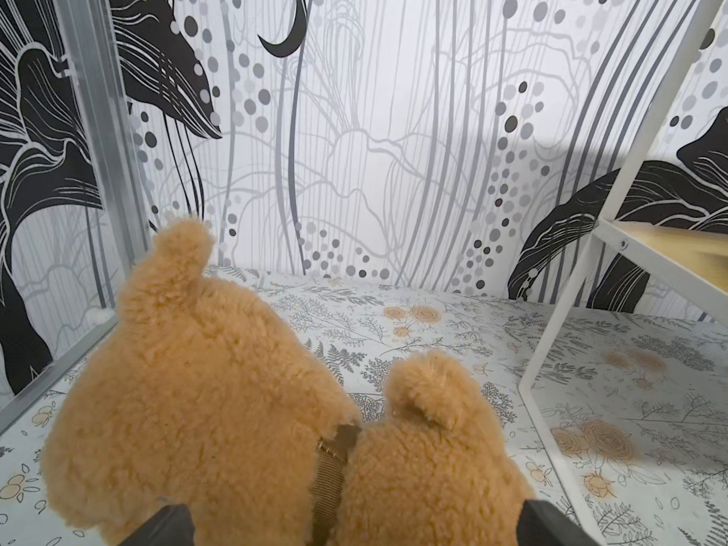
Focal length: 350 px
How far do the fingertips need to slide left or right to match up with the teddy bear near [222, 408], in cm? 5.2 left
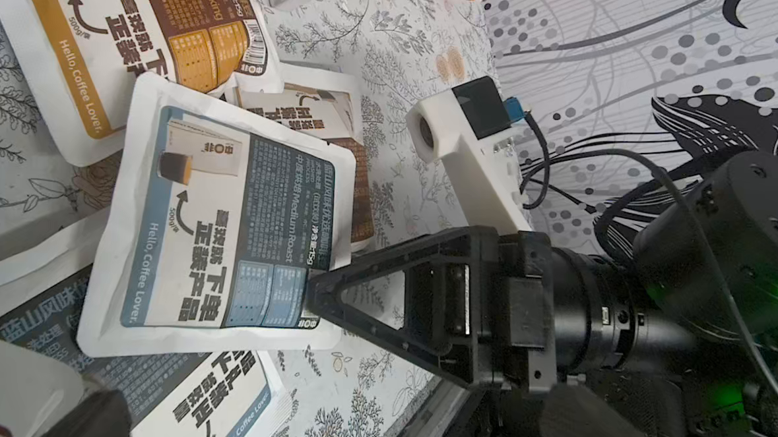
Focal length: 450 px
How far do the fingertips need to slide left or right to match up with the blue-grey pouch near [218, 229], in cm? 4.7 left
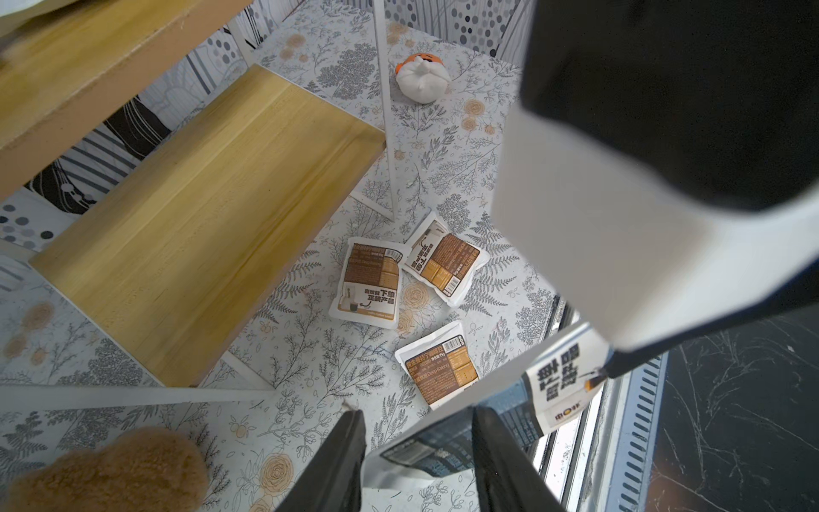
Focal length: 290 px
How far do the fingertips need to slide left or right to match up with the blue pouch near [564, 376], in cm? 5.4 right
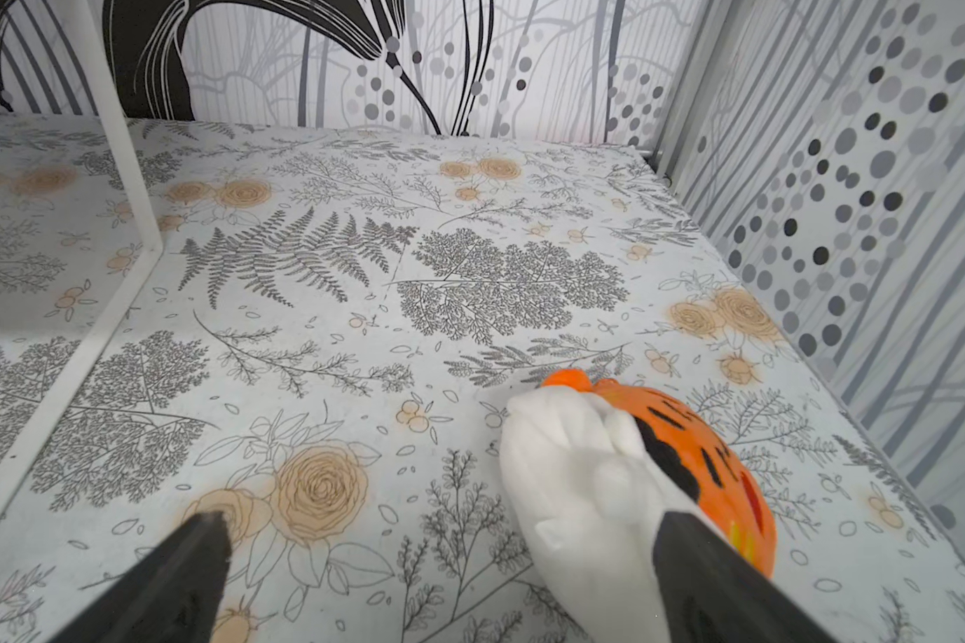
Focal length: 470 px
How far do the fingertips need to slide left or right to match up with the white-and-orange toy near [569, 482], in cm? 3.9 right
